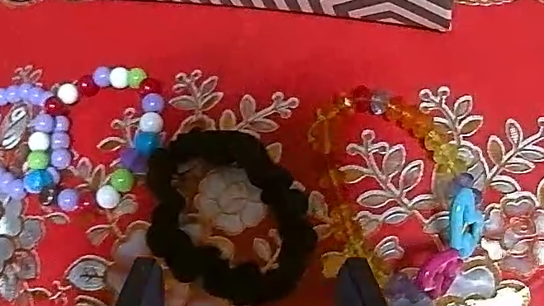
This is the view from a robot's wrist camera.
Please work out how wide the black scrunchie at x=243, y=285 is.
=> 5.5 centimetres.
